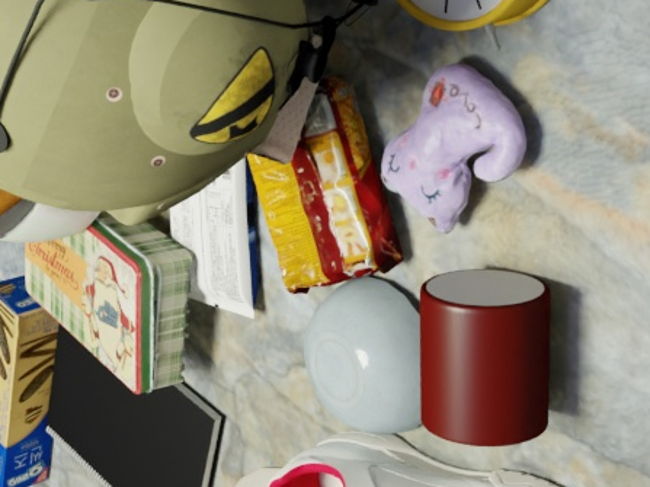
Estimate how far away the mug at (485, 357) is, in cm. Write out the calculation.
Endpoints: (484, 268), (484, 446)
True size: about 10.4 cm
Size in the image = 446 - 268 = 178 px
Focal length: about 1330 px
Depth = focal length * true size / size in the image = 1330 * 10.4 / 178 = 77.7 cm
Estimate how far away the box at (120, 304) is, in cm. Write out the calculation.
Endpoints: (134, 225), (134, 393)
True size: about 13.3 cm
Size in the image = 393 - 225 = 168 px
Depth = focal length * true size / size in the image = 1330 * 13.3 / 168 = 105.3 cm
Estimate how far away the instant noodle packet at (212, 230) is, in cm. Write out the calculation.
Endpoints: (240, 160), (251, 318)
True size: about 11.6 cm
Size in the image = sqrt((251 - 240)^2 + (318 - 160)^2) = 158 px
Depth = focal length * true size / size in the image = 1330 * 11.6 / 158 = 97.6 cm
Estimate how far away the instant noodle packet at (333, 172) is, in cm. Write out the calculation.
Endpoints: (329, 78), (385, 271)
True size: about 13.2 cm
Size in the image = sqrt((385 - 329)^2 + (271 - 78)^2) = 201 px
Depth = focal length * true size / size in the image = 1330 * 13.2 / 201 = 87.3 cm
